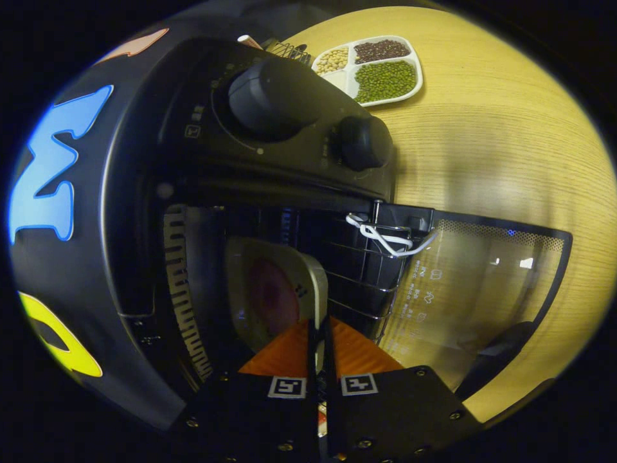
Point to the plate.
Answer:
[259,263]

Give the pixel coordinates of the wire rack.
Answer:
(366, 270)

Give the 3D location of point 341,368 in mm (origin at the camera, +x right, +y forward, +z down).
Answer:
(15, 74, 72)

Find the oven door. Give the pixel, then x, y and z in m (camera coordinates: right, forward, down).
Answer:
(478,283), at (0.127, 0.111, 0.043)

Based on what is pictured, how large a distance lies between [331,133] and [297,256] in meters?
0.09

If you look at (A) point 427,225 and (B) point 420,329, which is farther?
(B) point 420,329

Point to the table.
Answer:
[497, 148]

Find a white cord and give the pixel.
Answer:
(385,235)

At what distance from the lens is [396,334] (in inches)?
6.48

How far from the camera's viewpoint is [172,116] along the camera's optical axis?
0.04 m

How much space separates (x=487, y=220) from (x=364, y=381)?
114 millimetres

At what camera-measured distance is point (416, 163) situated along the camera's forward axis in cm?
15.2

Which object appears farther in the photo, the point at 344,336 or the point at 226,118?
the point at 344,336

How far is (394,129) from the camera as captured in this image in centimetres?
16.1

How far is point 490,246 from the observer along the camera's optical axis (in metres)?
0.10

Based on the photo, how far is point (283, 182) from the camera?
8.3cm

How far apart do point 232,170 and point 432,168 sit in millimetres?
155

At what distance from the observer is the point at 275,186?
8.1 cm

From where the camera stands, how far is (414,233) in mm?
122

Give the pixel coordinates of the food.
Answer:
(272,299)

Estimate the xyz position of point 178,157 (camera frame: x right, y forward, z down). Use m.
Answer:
(-0.038, 0.048, -0.025)

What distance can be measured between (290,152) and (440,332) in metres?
0.19

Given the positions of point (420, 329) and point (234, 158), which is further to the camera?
point (420, 329)
